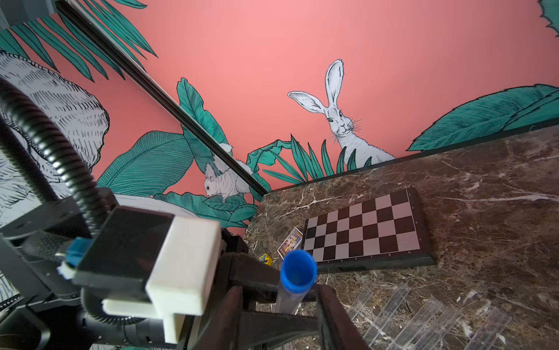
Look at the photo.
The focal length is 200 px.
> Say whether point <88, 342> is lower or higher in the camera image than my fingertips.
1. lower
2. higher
1
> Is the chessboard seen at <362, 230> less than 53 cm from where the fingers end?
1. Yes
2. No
1
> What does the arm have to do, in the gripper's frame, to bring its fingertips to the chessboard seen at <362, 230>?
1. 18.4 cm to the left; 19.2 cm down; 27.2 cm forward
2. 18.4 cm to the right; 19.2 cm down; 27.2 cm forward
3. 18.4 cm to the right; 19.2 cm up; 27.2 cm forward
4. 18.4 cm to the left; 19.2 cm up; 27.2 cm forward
2
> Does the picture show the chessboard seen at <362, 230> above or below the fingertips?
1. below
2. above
2
